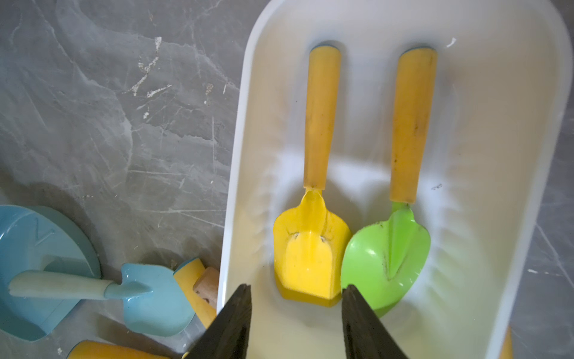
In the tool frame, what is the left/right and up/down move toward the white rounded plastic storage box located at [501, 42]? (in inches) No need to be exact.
In the end effector's frame, pointing the fingers straight at the white rounded plastic storage box located at [501, 42] calls for a shift of 4 in to the right and 4 in up.
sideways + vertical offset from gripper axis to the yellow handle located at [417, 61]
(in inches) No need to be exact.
The in-plane displacement from the gripper axis to the yellow handle located at [417, 61] amounts to 3 in to the right and 4 in up.
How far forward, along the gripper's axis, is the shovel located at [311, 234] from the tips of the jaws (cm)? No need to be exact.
That'd be 6 cm.
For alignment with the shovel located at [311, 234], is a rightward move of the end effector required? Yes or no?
yes
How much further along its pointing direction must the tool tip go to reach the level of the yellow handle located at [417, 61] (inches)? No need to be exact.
Around 4 in to go.
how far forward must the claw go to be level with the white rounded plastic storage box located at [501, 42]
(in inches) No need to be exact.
It's 3 in.
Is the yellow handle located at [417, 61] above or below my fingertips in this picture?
In the picture, the yellow handle located at [417, 61] is above the fingertips.
